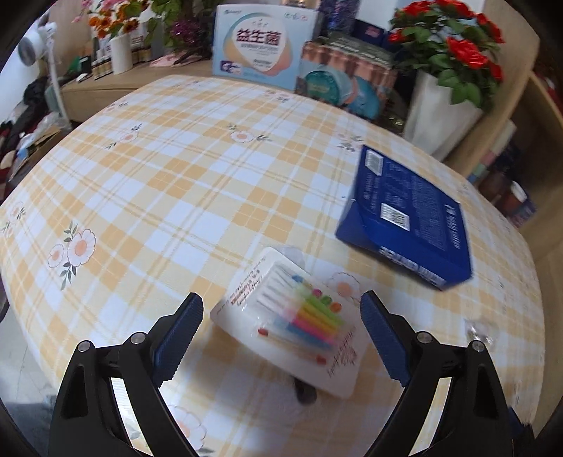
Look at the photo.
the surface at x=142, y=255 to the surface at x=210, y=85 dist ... 39.1 cm.
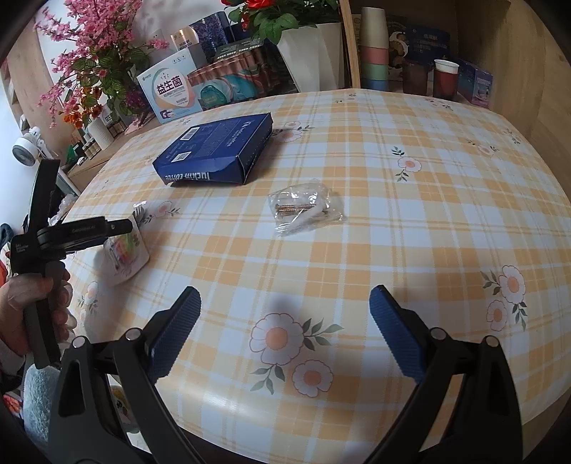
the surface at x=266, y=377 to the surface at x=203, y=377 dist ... 5.1 cm.
